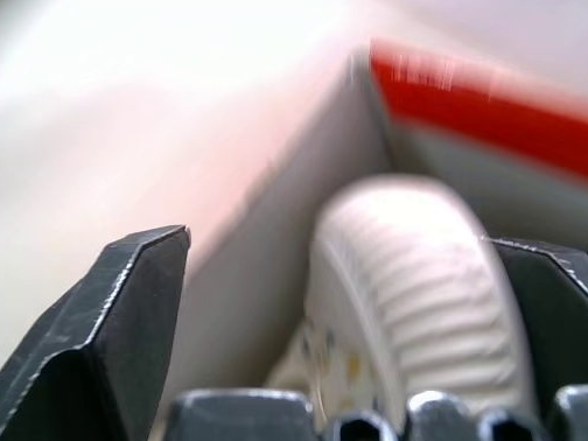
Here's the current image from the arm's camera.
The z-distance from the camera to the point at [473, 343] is 0.078 m.
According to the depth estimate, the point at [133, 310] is 0.067 m from the camera.
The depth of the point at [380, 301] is 0.088 m.
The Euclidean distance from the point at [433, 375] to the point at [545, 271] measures 0.025 m.
